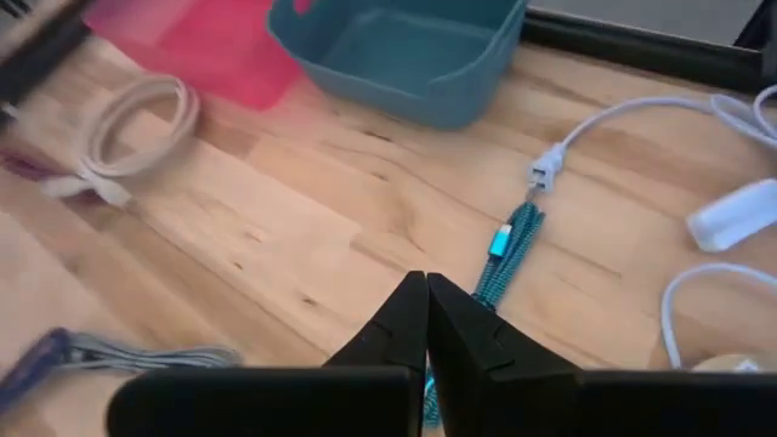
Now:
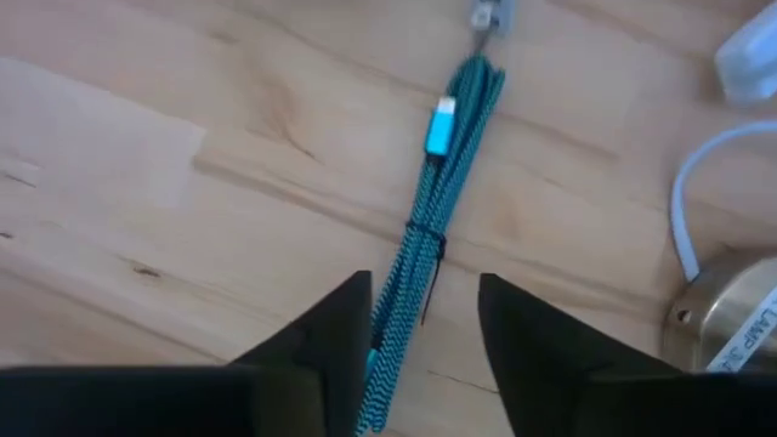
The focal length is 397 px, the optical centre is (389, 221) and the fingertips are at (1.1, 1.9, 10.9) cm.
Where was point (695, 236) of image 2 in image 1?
[680, 339]
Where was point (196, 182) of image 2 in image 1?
[351, 255]
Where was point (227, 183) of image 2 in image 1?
[368, 259]
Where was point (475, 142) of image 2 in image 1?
[521, 252]
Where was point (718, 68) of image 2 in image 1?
[689, 226]
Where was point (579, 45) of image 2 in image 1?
[597, 204]
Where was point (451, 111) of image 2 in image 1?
[508, 232]
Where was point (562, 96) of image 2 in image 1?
[584, 234]
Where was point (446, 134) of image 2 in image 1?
[503, 244]
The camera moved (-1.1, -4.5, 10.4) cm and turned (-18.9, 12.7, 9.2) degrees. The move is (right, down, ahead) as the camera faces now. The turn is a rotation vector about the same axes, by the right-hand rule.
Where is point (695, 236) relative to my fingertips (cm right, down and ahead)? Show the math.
Same point in image 1: (680, 339)
Lens distortion: small
Corrected for the turn = (680, 339) rotated by (18.9, -12.7, -9.2) degrees = (560, 164)
Shift in x = 560 - 695 = -135 px
Pixels from centre = 560 - 389 = 171 px
Depth = (focal length · move right - pixels from centre · move ahead) / shift = (397 · (-1.1) - 171 · 10.4) / (-135) = (-436.7 - 1778.4) / (-135) = -2215.1 / (-135) = 16.4 cm
Right of the camera ≈ 12.8 cm
Down from the camera ≈ 0.6 cm
From the fingertips = (right, down, depth) - fingertips = (12.8, 0.6, 16.4) - (1.1, 1.9, 10.9) = (11.7, -1.3, 5.5) cm
Would the fingertips close on that exact spot? no
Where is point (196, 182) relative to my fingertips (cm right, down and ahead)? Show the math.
Same point in image 1: (351, 255)
Lens distortion: small
Corrected for the turn = (351, 255) rotated by (18.9, -12.7, -9.2) degrees = (252, 134)
Shift in x = 252 - 196 = 56 px
Pixels from centre = 252 - 389 = -137 px
Depth = (focal length · move right - pixels from centre · move ahead) / shift = (397 · (-1.1) - (-137) · 10.4) / 56 = (-436.7 - (-1424.8)) / 56 = 988.1 / 56 = 17.6 cm
Right of the camera = (x - centre x) · depth / focal length = (196 - 389) · 17.6 / 397 = -8.6 cm
Down from the camera = (y - centre y) · depth / focal length = (182 - 221) · 17.6 / 397 = -1.7 cm
From the fingertips = (right, down, depth) - fingertips = (-8.6, -1.7, 17.6) - (1.1, 1.9, 10.9) = (-9.7, -3.6, 6.7) cm
Would the fingertips close on that exact spot? no
